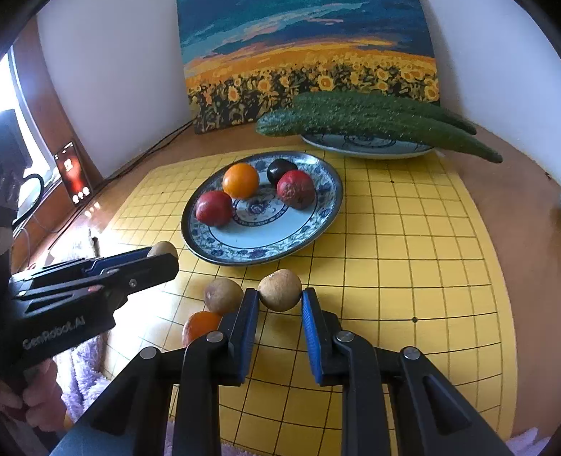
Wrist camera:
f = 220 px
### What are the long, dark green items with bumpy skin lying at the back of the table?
Cucumbers.

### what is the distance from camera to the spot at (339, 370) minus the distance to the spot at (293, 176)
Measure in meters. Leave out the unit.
-0.11

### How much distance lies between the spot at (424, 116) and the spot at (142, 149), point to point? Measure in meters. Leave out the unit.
0.60

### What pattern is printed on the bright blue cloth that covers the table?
The cloth covering the table is yellow rather than blue, and it has a pattern of dark grid lines.

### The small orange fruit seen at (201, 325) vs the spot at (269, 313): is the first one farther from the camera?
No.

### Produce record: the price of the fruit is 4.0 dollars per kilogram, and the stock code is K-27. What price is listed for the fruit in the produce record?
4.0 dollars per kilogram.

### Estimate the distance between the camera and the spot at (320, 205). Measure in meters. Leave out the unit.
0.18

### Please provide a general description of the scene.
A black gripper holds a small, round, brown item above a table covered with a yellow checked cloth. A dark-rimmed dish holds several round fruits, and long green cucumbers rest on another plate behind it. A picture of sunflowers under a blue sky stands at the back.

